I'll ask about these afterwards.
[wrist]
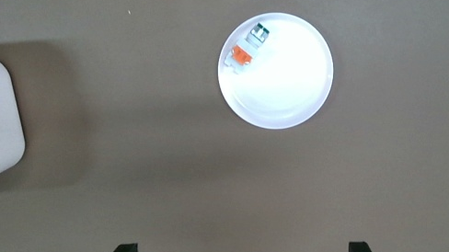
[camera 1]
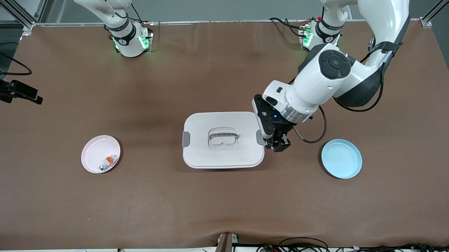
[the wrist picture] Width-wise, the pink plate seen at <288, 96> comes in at 0.19 m.
